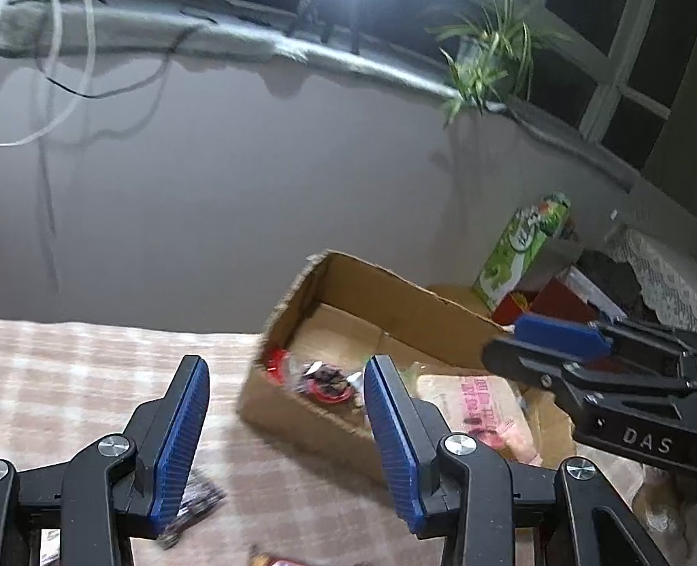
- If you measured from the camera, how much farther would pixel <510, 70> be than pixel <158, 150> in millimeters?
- 88mm.
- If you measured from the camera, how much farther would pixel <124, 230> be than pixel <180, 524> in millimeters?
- 439mm.
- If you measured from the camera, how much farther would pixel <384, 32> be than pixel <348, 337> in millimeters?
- 894mm.
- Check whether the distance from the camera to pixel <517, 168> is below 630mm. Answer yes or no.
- No.
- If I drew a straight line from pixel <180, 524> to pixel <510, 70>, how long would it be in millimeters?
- 809mm.
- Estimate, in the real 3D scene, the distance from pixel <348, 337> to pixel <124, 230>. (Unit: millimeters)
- 481mm.
